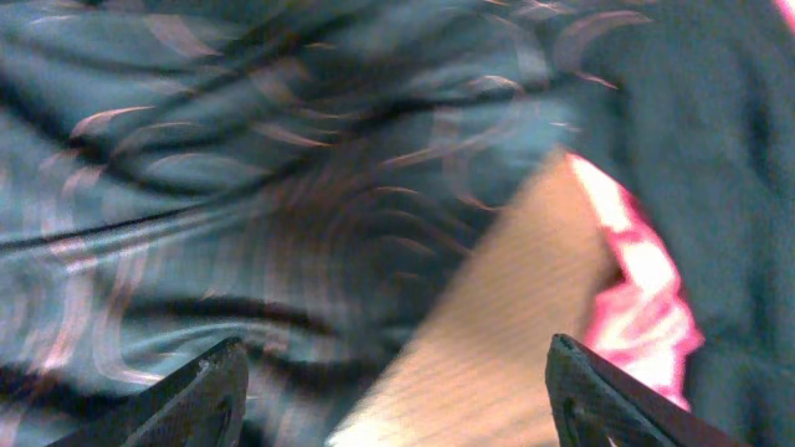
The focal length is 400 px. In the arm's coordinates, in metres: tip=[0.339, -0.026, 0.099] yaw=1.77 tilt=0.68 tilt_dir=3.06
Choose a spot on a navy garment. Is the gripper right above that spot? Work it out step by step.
Navy garment: at (268, 153)
Where the gripper would land: (346, 338)
Gap right in the picture ≈ -0.044 m
Gap up in the picture ≈ 0.092 m
Picture right, in the arm's axes = (cos(yaw), sin(yaw)) = (cos(1.77), sin(1.77)) = (-0.198, 0.980)
Picture up, in the arm's axes = (-sin(yaw), cos(yaw)) = (-0.980, -0.198)
Move = gap right * picture right + gap up * picture up = -0.044 * (-0.198, 0.980) + 0.092 * (-0.980, -0.198) = (-0.081, -0.061) m
Goal = tip + move = (0.339, -0.026) + (-0.081, -0.061) = (0.258, -0.087) m
Length of the move = sqrt((-0.081)^2 + (-0.061)^2) = 0.101 m
Lined up (within 0.02 m)? 0.101 >= 0.02, so no
